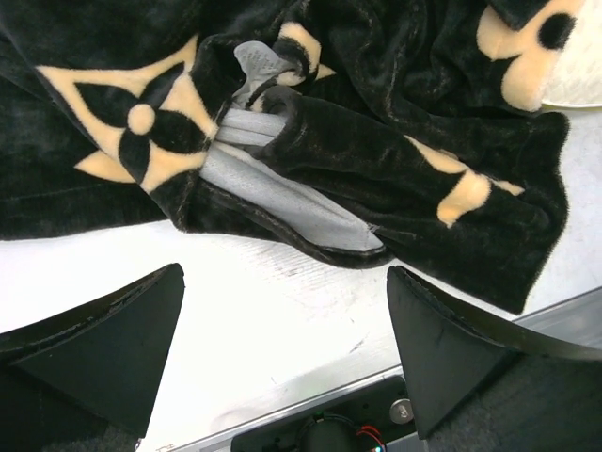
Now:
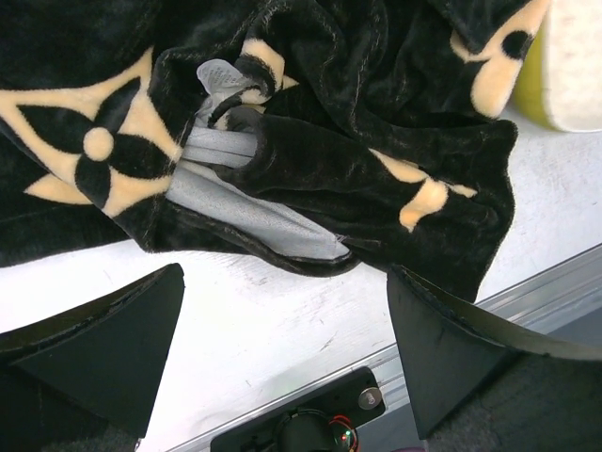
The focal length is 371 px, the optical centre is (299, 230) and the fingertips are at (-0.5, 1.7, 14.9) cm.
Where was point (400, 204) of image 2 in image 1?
[438, 197]
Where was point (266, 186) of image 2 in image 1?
[296, 163]
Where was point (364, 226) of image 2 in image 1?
[399, 218]
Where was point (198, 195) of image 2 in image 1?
[231, 174]
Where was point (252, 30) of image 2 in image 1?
[289, 14]
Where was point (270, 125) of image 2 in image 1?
[302, 101]
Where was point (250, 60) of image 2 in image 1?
[286, 42]
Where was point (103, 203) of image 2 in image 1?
[142, 177]
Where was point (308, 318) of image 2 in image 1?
[338, 316]
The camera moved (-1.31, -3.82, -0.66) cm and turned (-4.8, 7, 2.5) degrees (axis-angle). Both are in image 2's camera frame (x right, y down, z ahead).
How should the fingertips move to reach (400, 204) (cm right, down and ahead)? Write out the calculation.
In image 1: (438, 197)
Lens distortion: small
With the camera's turn undone = (438, 197) rotated by (4.8, -7, -2.5) degrees = (387, 162)
Shift in y = 162 - 204 = -42 px
Pixels from centre = 162 - 230 = -68 px
Depth = (focal length * move down - pixels from centre * move ahead) / shift = (371 * (-3.82) - (-68) * (-0.66)) / (-42) = (-1417.22 - 44.88) / (-42) = -1462.1 / (-42) = 34.8 cm
Right of the camera = (x - centre x) * depth / focal length = (400 - 299) * 34.8 / 371 = 9.5 cm
Down from the camera = (y - centre y) * depth / focal length = (204 - 230) * 34.8 / 371 = -2.4 cm
From the fingertips = (right, down, depth) - fingertips = (9.5, -2.4, 34.8) - (-0.5, 1.7, 14.9) = (10.0, -4.1, 19.9) cm
If I closed now, would that point be between the fingertips? no
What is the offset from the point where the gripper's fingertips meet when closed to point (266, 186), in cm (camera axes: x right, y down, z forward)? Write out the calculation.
In image 1: (296, 163)
Lens distortion: small
With the camera's turn undone = (296, 163) rotated by (4.8, -7, -2.5) degrees = (246, 131)
Shift in y = 131 - 186 = -55 px
Pixels from centre = 131 - 230 = -99 px
Depth = (focal length * move down - pixels from centre * move ahead) / shift = (371 * (-3.82) - (-99) * (-0.66)) / (-55) = (-1417.22 - 65.34) / (-55) = -1482.56 / (-55) = 27.0 cm
Right of the camera = (x - centre x) * depth / focal length = (266 - 299) * 27.0 / 371 = -2.4 cm
Down from the camera = (y - centre y) * depth / focal length = (186 - 230) * 27.0 / 371 = -3.2 cm
From the fingertips = (right, down, depth) - fingertips = (-2.4, -3.2, 27.0) - (-0.5, 1.7, 14.9) = (-1.9, -4.9, 12.1) cm
If I closed now, would that point be between the fingertips? no
